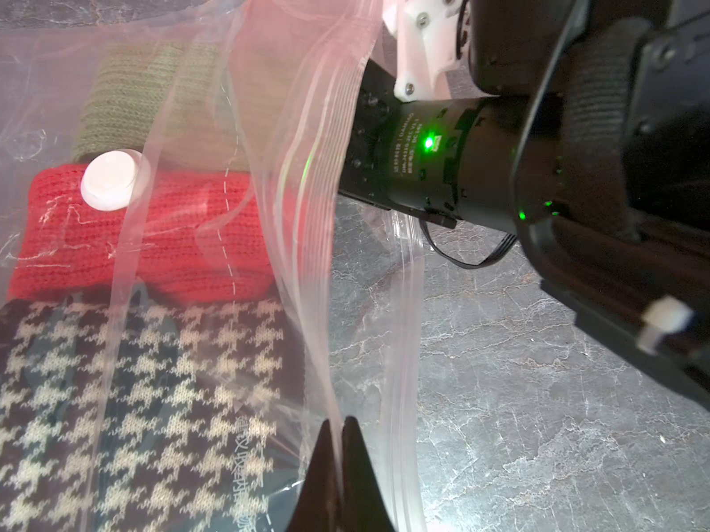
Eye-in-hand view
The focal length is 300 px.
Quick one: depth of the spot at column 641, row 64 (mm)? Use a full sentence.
The estimated depth of the spot at column 641, row 64 from the camera is 75 millimetres.
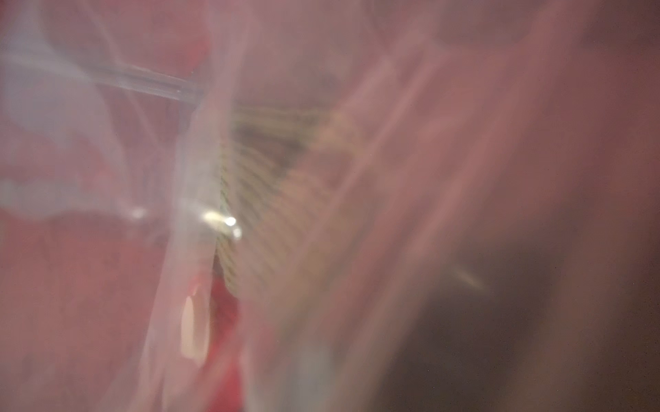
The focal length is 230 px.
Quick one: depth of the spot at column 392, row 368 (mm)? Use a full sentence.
The estimated depth of the spot at column 392, row 368 from the camera is 99 millimetres.
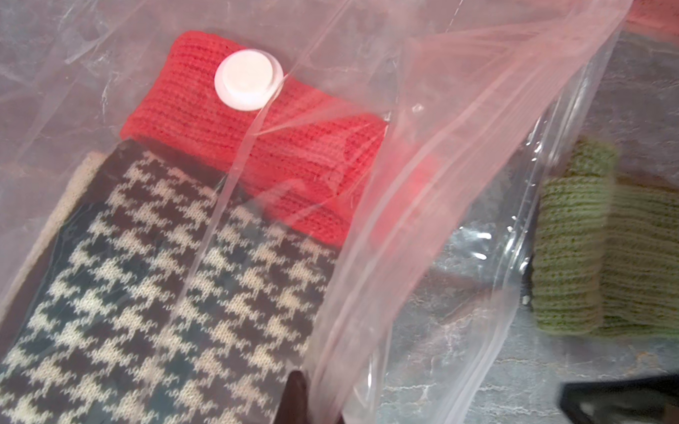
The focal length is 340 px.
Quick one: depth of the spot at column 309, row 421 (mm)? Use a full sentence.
The estimated depth of the spot at column 309, row 421 from the camera is 76 millimetres.
